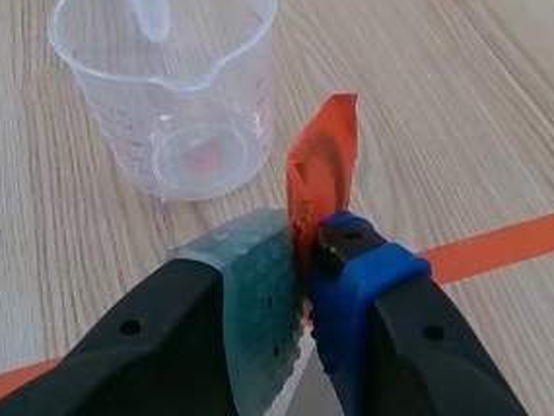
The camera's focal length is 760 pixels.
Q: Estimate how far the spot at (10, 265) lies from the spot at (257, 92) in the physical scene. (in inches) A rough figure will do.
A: Approx. 5 in
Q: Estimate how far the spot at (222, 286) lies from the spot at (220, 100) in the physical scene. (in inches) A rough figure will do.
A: Approx. 8 in
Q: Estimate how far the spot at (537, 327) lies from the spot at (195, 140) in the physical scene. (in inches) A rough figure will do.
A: Approx. 6 in
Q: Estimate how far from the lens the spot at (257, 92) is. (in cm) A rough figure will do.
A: Approx. 33 cm
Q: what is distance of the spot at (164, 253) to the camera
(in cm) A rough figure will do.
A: Approx. 36 cm
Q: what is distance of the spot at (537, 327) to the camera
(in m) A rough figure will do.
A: Approx. 0.31 m
